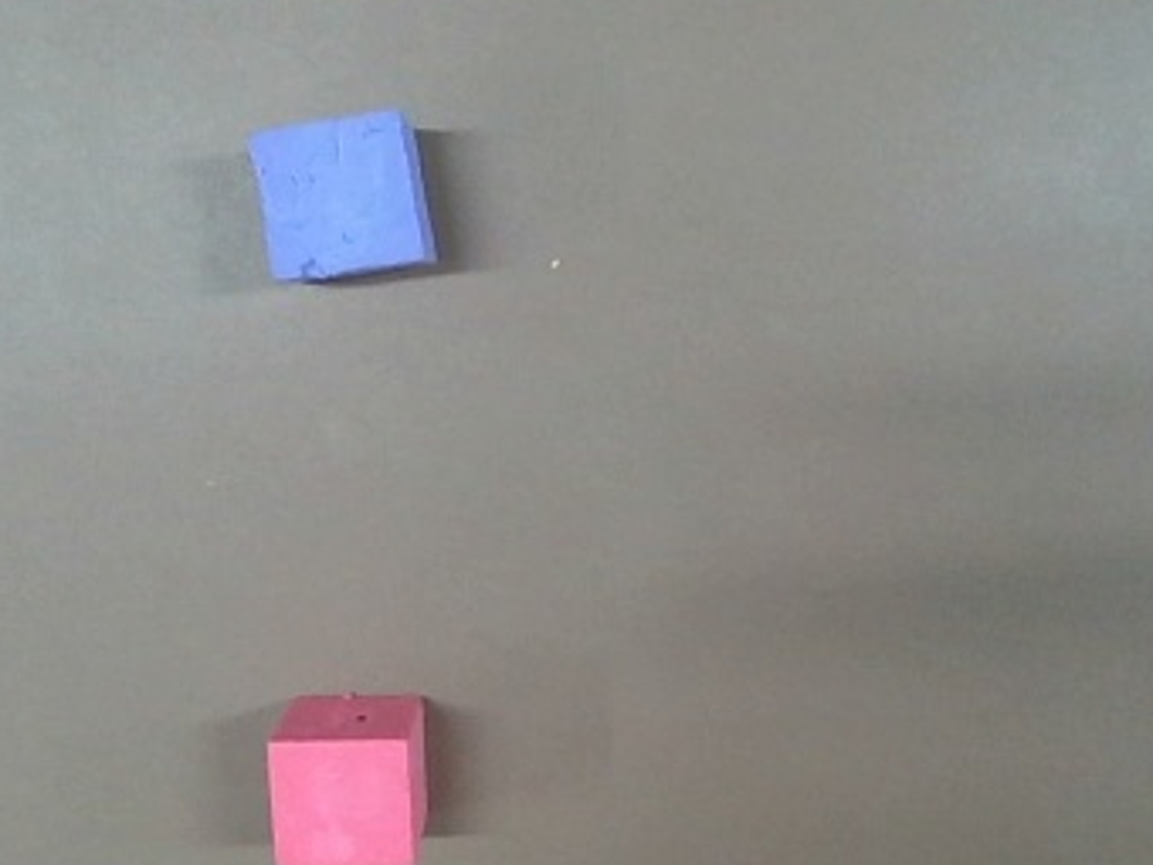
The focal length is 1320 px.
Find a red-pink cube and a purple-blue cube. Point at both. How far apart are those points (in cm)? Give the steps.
Red-pink cube: at (350, 781), depth ≈ 55.9 cm
Purple-blue cube: at (344, 201), depth ≈ 51.6 cm
Offset across the image ≈ 23.7 cm
Depth offset = 55.9 - 51.6 = 4.3 cm
Distance = √(offset across the image² + depth offset²) = √(23.7² + 4.3²) = 24.1 cm
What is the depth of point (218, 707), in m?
0.61
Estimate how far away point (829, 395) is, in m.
0.59
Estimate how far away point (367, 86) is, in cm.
56.7
